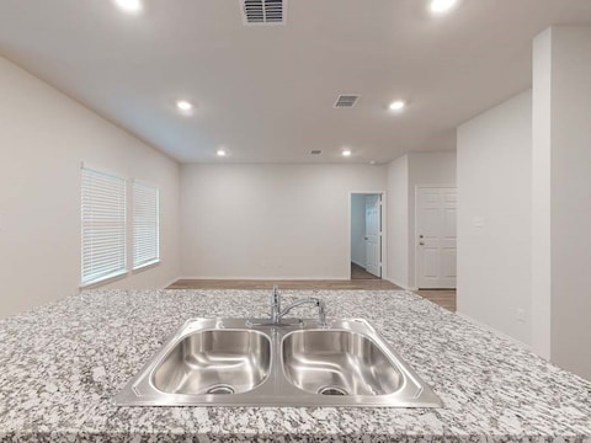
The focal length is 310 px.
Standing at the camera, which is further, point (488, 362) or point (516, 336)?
point (516, 336)

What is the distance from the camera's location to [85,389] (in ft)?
2.29

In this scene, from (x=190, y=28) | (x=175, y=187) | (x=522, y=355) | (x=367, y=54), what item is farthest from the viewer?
(x=175, y=187)

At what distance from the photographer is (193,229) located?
6409 millimetres

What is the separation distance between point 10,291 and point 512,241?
15.4ft

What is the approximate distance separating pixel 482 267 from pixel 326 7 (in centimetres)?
338

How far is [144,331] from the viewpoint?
1.08 metres

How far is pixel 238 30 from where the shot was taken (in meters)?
2.05

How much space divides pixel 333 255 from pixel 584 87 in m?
4.78

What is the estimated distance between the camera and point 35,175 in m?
2.62

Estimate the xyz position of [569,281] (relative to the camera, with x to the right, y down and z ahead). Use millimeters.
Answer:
(1773, 389, 2177)

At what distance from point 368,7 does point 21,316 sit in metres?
2.39

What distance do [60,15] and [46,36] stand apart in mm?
326

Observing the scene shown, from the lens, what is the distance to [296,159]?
6.04m

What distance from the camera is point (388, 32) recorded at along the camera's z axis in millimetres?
2145

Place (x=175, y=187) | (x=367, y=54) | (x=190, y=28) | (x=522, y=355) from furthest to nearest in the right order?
(x=175, y=187)
(x=367, y=54)
(x=190, y=28)
(x=522, y=355)

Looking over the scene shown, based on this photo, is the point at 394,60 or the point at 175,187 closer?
the point at 394,60

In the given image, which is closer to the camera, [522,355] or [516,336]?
[522,355]

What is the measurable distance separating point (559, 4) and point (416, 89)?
1148mm

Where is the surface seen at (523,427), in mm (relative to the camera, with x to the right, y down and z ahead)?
(438, 398, 639)

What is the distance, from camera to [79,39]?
2078 millimetres

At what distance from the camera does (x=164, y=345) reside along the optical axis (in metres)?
0.97

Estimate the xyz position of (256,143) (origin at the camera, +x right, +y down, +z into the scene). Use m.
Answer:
(-0.62, -1.22, 4.85)
